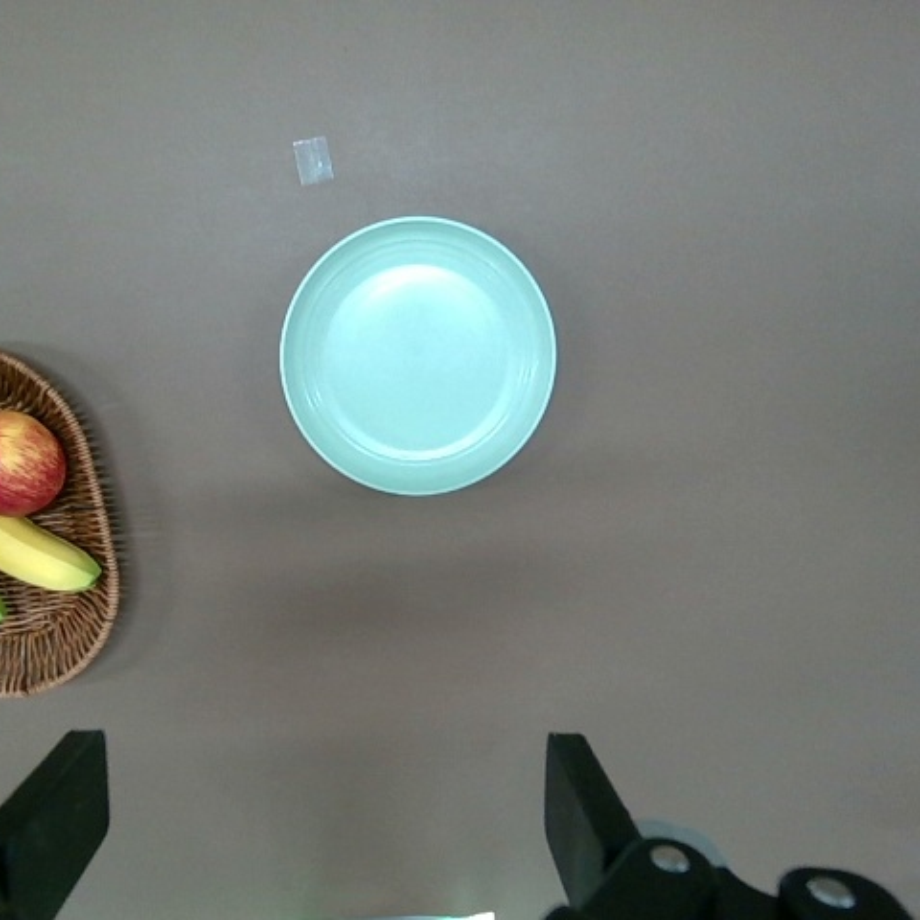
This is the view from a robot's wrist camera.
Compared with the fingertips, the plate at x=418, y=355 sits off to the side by 41 mm to the right.
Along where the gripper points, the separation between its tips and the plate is 396 mm.
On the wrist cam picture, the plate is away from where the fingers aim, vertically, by 111 mm up.
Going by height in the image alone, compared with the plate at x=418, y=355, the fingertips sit lower.
